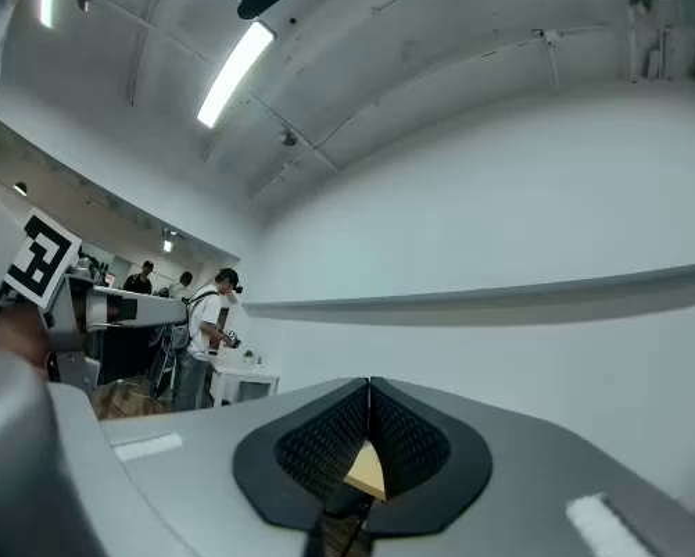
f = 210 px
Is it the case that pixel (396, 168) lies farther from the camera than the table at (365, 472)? Yes
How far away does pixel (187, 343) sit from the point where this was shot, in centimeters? Somewhere near 153 cm.
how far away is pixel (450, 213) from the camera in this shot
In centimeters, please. Close to 112 cm.
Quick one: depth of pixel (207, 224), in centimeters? The camera is 264 cm from pixel (207, 224).
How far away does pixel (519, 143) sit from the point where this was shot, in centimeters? It's 92 cm away.
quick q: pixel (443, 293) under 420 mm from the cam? No
